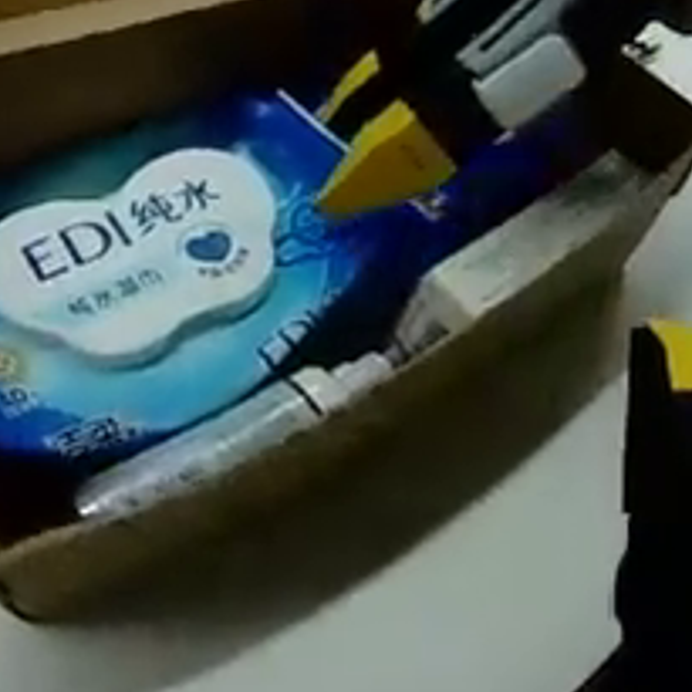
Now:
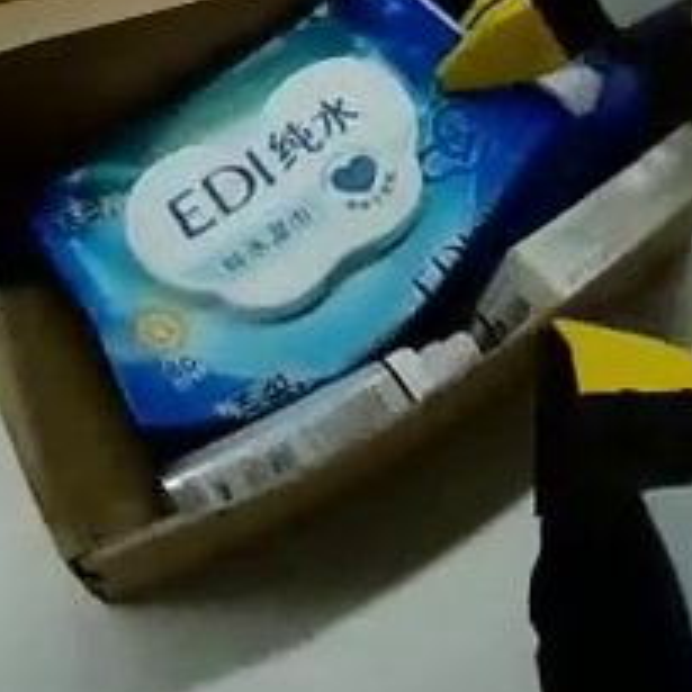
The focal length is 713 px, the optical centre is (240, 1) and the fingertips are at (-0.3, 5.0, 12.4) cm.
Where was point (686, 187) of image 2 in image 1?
[603, 215]
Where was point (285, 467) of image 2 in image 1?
[194, 479]
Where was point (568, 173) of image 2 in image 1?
[471, 210]
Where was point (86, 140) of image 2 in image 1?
[10, 166]
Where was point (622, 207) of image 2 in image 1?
[536, 236]
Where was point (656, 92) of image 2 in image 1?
[577, 123]
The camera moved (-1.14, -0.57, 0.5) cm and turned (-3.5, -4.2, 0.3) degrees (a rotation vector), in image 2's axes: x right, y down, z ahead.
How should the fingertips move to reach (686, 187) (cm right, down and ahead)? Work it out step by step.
Match in image 1: (603, 215)
Lens distortion: too large to triangulate
Estimated depth ≈ 21.7 cm
Right of the camera ≈ 16.3 cm
Down from the camera ≈ 6.8 cm
Offset = (right, down, depth) − fingertips = (16.3, 6.8, 21.7) − (-0.3, 5.0, 12.4) = (16.6, 1.8, 9.3) cm
Between the fingers? no
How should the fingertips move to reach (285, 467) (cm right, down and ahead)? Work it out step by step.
Match in image 1: (194, 479)
Lens distortion: too large to triangulate
Estimated depth ≈ 16.9 cm
Right of the camera ≈ 1.3 cm
Down from the camera ≈ 13.1 cm
Offset = (right, down, depth) − fingertips = (1.3, 13.1, 16.9) − (-0.3, 5.0, 12.4) = (1.6, 8.1, 4.5) cm
Between the fingers? no
